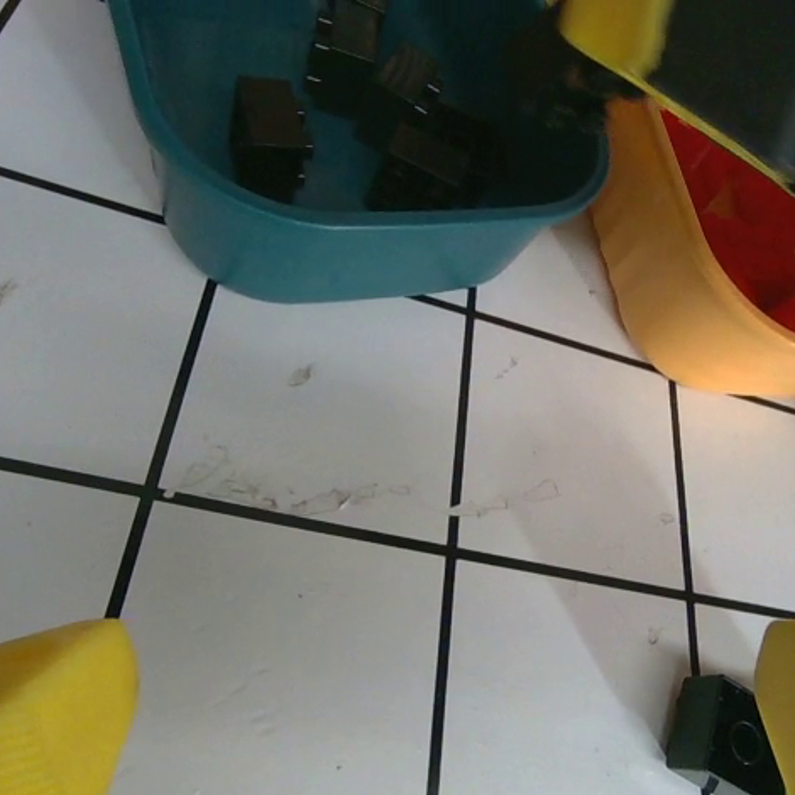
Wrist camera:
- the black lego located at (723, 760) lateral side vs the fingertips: right
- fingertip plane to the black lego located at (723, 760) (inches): 2.8
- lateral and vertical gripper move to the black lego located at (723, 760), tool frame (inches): 3.5 right and 4.7 down
